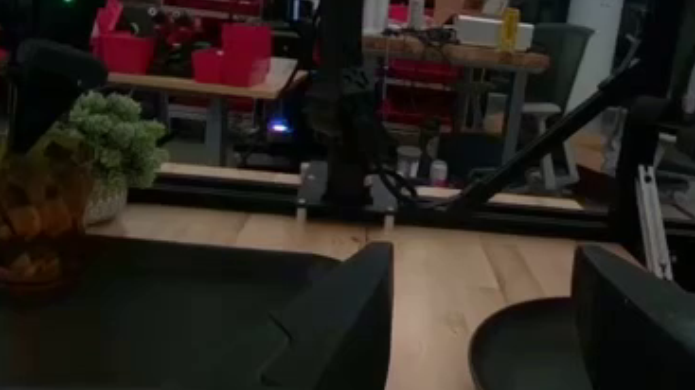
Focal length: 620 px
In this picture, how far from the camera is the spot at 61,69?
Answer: ~49.1 centimetres
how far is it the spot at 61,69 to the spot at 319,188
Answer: ~36.6 centimetres
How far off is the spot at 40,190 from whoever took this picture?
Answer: ~53.5 centimetres
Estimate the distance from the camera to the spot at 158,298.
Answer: ~56.4 centimetres
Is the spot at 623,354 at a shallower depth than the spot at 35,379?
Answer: yes
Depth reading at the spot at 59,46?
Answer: ~51.6 centimetres
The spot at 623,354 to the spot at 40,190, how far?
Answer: ~53.5 centimetres
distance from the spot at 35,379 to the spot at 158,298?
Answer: ~13.0 centimetres
